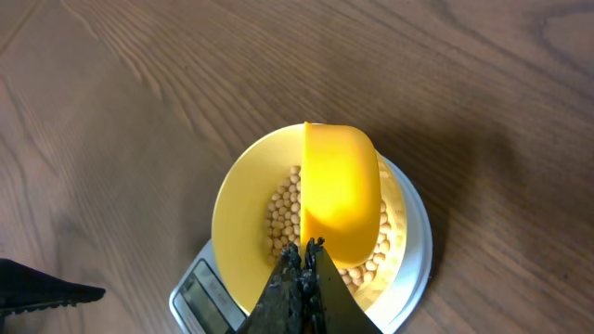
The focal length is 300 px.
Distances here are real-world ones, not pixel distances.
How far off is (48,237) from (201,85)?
29.3 centimetres

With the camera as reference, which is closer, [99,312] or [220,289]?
[220,289]

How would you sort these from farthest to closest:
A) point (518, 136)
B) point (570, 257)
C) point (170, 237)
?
point (170, 237) → point (518, 136) → point (570, 257)

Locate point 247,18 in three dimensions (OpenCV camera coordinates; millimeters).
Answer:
(-56, -177, 360)

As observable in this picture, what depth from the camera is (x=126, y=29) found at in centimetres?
46.1

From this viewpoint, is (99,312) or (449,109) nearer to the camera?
(449,109)

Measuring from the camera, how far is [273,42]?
1.092 feet

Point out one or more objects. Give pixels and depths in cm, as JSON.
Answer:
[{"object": "yellow scoop", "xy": [342, 189], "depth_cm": 11.3}]

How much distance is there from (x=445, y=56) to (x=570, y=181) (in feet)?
0.42

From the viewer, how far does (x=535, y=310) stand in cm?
18.5

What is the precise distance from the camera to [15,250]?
0.42 metres

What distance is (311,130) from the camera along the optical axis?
0.13 m

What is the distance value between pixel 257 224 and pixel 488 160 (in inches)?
6.94

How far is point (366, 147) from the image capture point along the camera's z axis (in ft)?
0.41

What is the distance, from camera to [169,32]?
1.360 feet

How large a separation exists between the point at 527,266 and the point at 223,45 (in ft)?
1.18

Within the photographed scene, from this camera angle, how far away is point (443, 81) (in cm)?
24.6

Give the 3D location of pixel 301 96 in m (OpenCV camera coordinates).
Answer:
(0.007, -0.069, 0.299)
